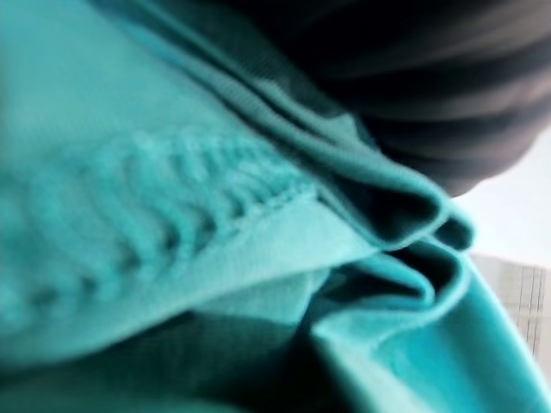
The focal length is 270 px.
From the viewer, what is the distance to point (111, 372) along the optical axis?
50 mm

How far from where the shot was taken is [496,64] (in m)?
0.06

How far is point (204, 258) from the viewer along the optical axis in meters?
0.06

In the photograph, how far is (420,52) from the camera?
2.43 inches

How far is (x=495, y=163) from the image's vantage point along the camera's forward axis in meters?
0.08

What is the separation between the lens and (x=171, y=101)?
2.56 inches

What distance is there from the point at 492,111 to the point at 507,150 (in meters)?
0.01

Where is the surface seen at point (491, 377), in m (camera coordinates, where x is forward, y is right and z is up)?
(0.084, 0.065, -0.049)

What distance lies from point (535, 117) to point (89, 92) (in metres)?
0.11

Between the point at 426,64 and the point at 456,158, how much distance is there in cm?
3.0

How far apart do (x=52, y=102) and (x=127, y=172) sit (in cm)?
2.0

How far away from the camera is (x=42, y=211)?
51 millimetres

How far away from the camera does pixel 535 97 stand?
6.9 centimetres

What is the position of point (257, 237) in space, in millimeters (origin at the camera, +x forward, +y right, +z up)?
(63, -6, -4)

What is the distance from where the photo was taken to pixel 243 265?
0.197 ft

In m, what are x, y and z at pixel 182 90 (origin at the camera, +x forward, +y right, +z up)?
(0.067, -0.025, 0.033)

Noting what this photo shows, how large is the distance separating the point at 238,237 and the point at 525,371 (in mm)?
99

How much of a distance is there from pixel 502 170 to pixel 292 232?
0.225ft
